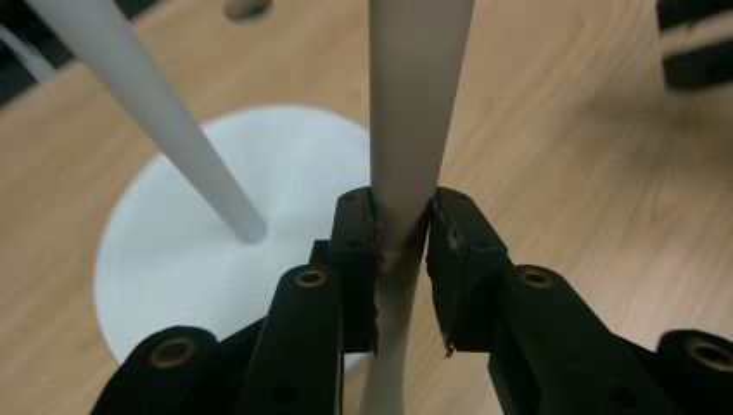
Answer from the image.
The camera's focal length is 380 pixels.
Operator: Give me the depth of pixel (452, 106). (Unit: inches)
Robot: 3.2 inches
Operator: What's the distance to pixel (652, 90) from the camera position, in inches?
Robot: 10.9 inches
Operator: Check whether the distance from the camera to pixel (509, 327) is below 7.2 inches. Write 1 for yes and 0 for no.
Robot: 1
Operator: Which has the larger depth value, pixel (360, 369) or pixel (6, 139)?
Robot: Pixel (6, 139)
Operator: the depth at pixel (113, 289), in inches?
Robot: 9.2 inches
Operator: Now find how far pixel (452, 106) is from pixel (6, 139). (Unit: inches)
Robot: 16.1 inches
